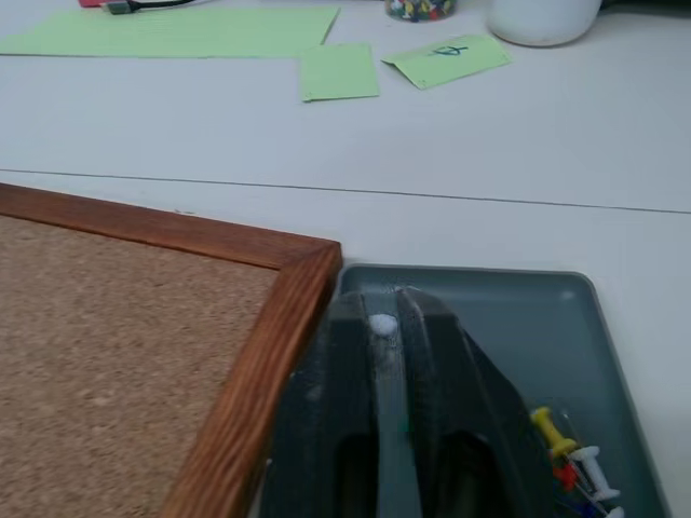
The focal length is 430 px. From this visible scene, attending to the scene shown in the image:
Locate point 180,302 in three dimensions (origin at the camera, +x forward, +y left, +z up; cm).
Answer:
(16.1, 6.1, -1.5)

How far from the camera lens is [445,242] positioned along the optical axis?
192mm

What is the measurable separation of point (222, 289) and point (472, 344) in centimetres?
11.4

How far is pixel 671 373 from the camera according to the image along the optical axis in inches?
5.97

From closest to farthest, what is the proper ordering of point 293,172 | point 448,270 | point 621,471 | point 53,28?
point 621,471
point 448,270
point 293,172
point 53,28

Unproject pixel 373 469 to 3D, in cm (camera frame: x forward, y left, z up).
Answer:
(6.1, -0.5, -3.0)

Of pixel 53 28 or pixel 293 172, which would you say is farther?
pixel 53 28

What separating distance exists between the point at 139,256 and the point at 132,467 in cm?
8.6

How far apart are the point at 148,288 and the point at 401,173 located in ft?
0.442

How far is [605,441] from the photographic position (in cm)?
13.7

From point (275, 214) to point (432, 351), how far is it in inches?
5.93

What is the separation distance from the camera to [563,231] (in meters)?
0.196

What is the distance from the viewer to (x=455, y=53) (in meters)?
0.309

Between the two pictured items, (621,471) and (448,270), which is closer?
(621,471)

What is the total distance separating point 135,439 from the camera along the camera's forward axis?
12.8 centimetres

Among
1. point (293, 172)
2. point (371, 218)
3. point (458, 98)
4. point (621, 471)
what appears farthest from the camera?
point (458, 98)

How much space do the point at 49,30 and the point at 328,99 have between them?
31.5cm

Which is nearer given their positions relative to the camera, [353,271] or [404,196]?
[353,271]

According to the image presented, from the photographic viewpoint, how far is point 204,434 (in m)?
0.126

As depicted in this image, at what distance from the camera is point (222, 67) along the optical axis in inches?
12.55

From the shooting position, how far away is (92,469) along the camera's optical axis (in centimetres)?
12.3

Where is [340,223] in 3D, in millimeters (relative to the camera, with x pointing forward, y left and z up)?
(201, 0, 19)

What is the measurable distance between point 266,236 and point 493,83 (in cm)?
20.2
